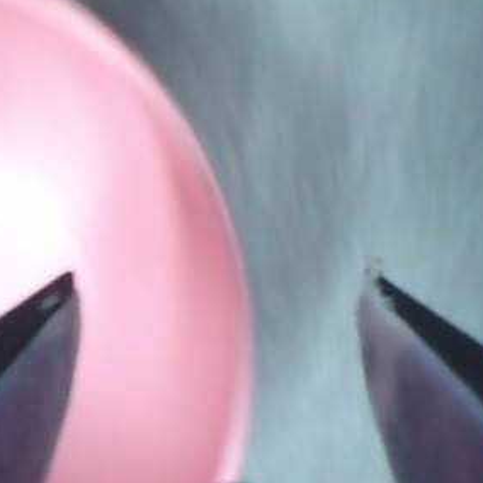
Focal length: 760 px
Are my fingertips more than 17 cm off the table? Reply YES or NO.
NO

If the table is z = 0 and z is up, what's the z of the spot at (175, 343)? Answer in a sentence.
Relative to the table, the height of the spot at (175, 343) is 1.8 cm.

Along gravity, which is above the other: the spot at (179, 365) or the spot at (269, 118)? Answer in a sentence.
The one that's higher is the spot at (179, 365).

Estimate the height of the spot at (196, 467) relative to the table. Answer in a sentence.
The spot at (196, 467) is 3.8 cm above the table.

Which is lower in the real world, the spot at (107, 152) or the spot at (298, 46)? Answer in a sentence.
The one that's lower is the spot at (298, 46).

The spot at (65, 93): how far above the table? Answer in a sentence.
Measured up from the table, the spot at (65, 93) is at 3.7 cm.

